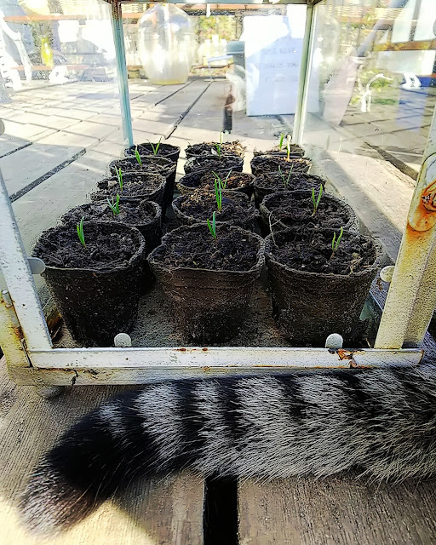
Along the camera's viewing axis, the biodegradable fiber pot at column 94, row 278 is 389 millimeters out.
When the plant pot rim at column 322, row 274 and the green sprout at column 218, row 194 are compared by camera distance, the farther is the green sprout.
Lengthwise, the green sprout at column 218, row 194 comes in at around 28 millimeters.
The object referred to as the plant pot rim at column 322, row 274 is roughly 79 millimeters long.
